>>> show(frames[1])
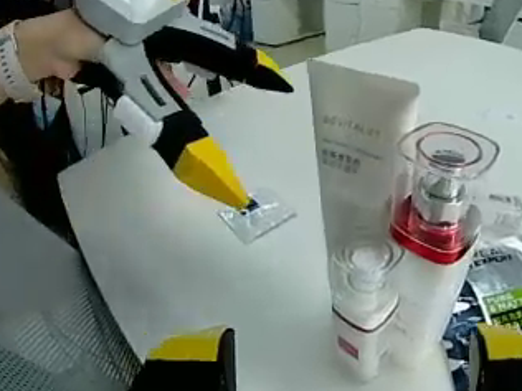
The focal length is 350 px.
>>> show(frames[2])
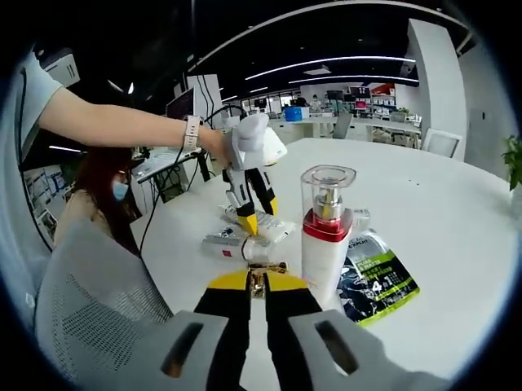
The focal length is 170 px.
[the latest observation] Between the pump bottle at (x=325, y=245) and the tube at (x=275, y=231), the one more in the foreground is the pump bottle.
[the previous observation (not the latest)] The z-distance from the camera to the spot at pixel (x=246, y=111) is 58 cm.
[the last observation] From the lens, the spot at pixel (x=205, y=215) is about 43 cm away.
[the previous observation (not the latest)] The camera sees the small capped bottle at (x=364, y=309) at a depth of 15 cm.
